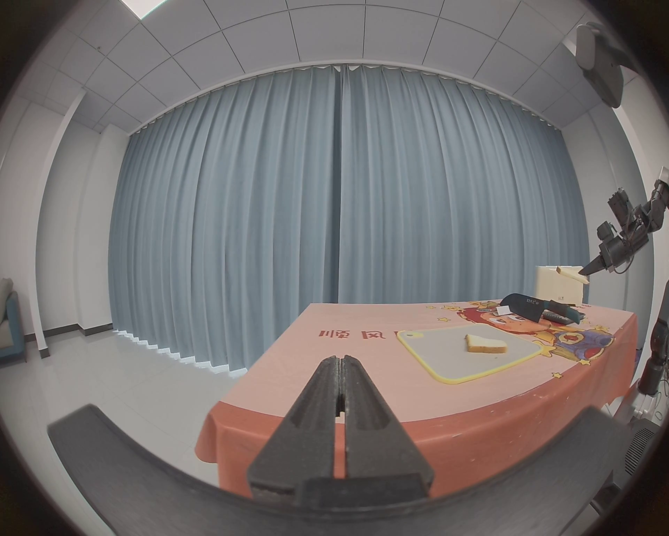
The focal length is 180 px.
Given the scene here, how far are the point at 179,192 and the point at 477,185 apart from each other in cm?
253.0

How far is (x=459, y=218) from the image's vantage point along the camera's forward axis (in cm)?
113.5

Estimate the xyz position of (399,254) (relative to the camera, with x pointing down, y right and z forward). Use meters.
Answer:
(-0.088, 0.436, 1.158)

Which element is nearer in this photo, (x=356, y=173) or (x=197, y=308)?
(x=356, y=173)

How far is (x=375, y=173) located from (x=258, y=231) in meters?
0.93

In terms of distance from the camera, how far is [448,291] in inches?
45.16

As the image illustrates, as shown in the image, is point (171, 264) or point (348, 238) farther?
point (171, 264)

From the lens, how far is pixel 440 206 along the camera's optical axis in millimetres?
1140

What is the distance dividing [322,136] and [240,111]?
0.89 m

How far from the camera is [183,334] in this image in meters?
1.32

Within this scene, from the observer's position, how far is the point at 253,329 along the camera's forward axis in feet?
4.18

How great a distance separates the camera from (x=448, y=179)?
112.1 centimetres

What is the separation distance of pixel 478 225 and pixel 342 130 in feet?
4.08

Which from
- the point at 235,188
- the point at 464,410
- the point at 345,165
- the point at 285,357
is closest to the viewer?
the point at 464,410

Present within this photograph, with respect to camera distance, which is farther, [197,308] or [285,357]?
[197,308]

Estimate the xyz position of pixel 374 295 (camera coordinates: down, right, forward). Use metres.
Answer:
(0.182, 0.266, 1.178)

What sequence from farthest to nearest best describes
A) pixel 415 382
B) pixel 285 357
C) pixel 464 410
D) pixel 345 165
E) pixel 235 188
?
pixel 235 188
pixel 345 165
pixel 285 357
pixel 415 382
pixel 464 410

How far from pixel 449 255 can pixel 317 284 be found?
93.5 cm

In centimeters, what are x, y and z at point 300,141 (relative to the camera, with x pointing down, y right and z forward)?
(-95.2, -24.8, 117.6)

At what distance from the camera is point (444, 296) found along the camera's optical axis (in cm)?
115.1

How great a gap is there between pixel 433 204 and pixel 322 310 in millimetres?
1093

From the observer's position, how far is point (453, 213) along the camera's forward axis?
1127 mm

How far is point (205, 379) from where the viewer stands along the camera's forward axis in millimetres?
1125
